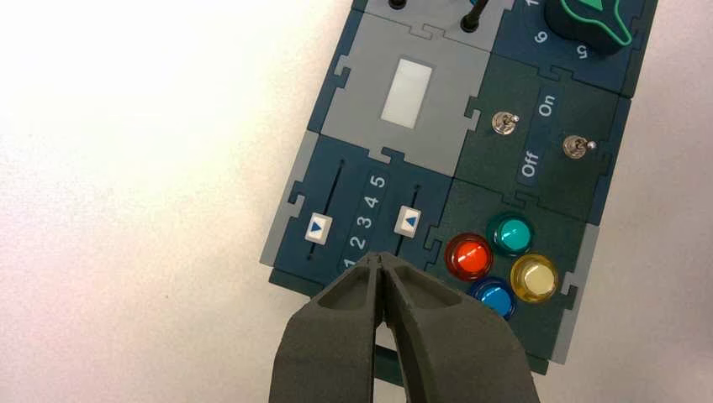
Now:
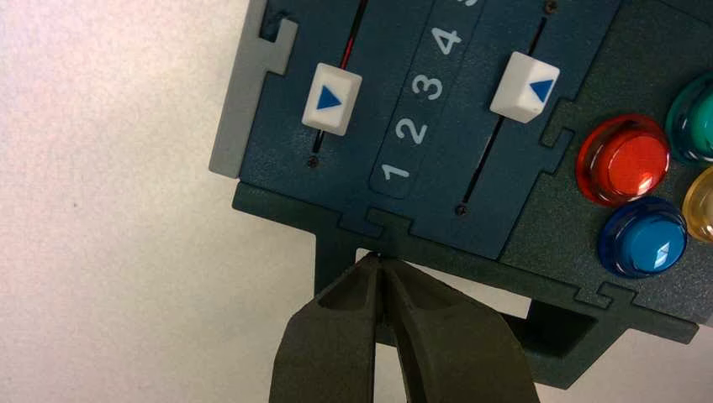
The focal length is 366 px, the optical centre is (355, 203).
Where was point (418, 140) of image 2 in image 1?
[361, 247]
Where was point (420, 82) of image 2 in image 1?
[360, 220]
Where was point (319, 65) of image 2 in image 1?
[313, 213]
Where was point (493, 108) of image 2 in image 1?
[394, 231]
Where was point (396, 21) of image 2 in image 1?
[348, 194]
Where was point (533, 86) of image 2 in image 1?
[407, 219]
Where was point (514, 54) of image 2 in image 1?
[402, 206]
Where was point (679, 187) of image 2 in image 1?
[504, 271]
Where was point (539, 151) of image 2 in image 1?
[424, 251]
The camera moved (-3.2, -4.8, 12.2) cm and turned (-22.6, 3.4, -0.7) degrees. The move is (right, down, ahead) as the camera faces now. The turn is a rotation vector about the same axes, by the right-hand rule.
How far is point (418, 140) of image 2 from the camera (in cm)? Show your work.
Same point in image 1: (361, 247)
Lens distortion: small
Corrected for the turn = (361, 247) rotated by (22.6, -3.4, 0.7) degrees = (339, 100)
Parallax in x = 339 − 418 = -79 px
Pixels from centre = 339 − 355 = -16 px
Depth = (focal length × move right − pixels from centre × move ahead) / parallax = (366 × (-3.2) − (-16) × 12.2) / (-79) = (-1171.2 − (-195.2)) / (-79) = -976 / (-79) = 12.4 cm
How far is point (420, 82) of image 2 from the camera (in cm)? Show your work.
Same point in image 1: (360, 220)
Lens distortion: small
Corrected for the turn = (360, 220) rotated by (22.6, -3.4, 0.7) degrees = (338, 70)
Parallax in x = 338 − 420 = -82 px
Pixels from centre = 338 − 355 = -17 px
Depth = (focal length × move right − pixels from centre × move ahead) / parallax = (366 × (-3.2) − (-17) × 12.2) / (-82) = (-1171.2 − (-207.4)) / (-82) = -963.8 / (-82) = 11.8 cm
